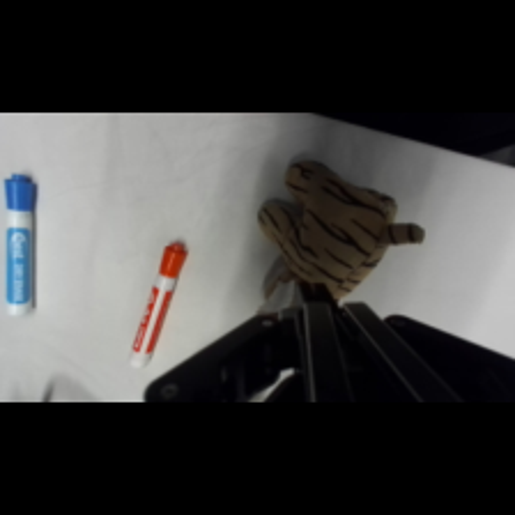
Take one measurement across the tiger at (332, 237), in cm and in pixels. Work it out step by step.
Real size ~ 9.6 cm
Endpoints: (267, 205), (380, 261)
Size in the image = sqrt((380 - 267)**2 + (261 - 205)**2) = 126 px
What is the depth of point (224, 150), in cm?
22.8
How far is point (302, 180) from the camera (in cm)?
20.7
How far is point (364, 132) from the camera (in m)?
0.223
